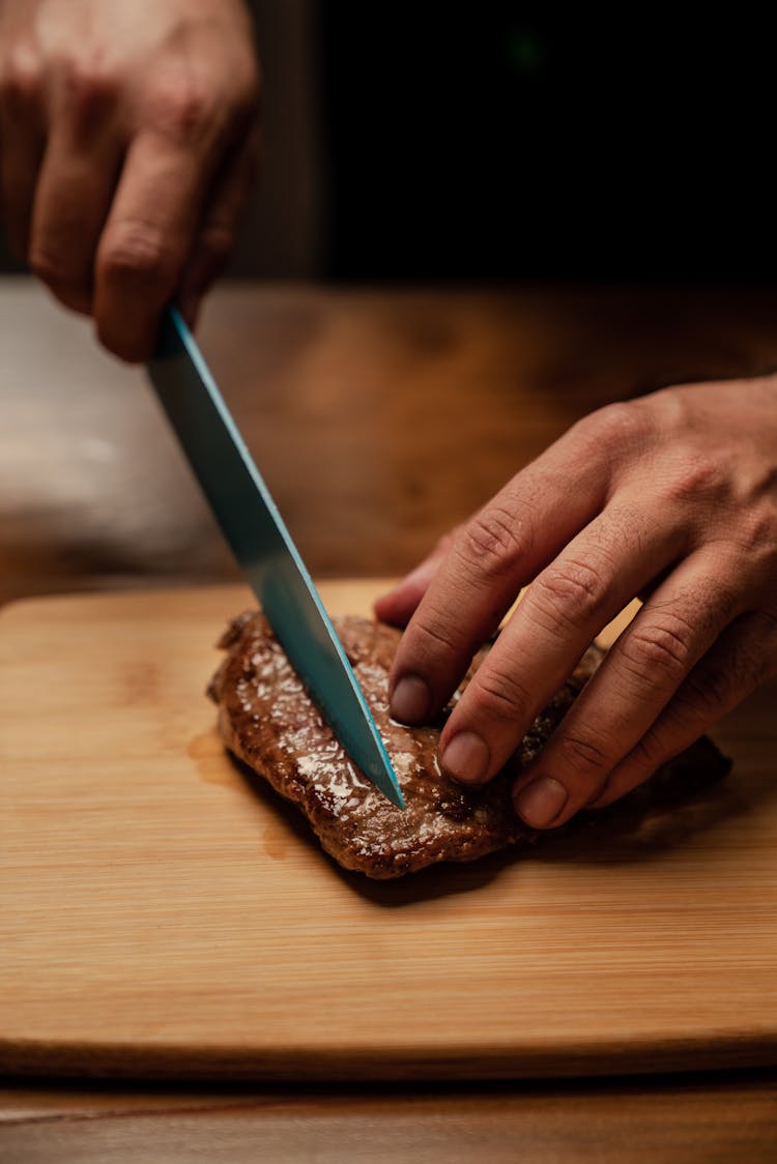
If I drew a straight line from the meat at column 331, row 773 to the knife at column 263, row 545, how long would it be?
1. 7.6 cm 2. 4.5 cm
=> 1.
Work out how far the knife is from the camera's viewpoint.
1. 28.1 cm 2. 17.6 cm 3. 71.2 cm 4. 44.7 cm
=> 4.
